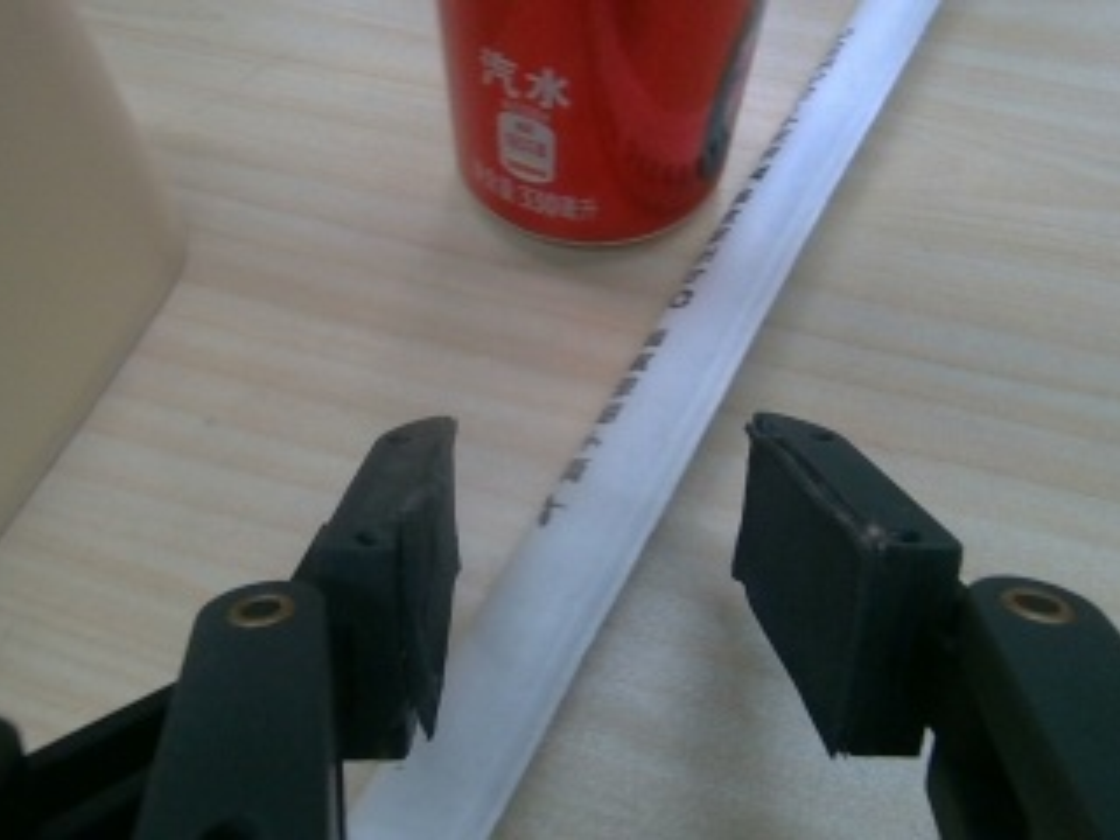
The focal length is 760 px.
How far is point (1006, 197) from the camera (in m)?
0.160
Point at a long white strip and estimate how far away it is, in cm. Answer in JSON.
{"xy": [435, 796], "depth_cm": 8.7}
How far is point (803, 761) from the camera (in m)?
0.107
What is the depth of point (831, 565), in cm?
7.4
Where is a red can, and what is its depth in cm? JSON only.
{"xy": [596, 82], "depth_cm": 12.0}
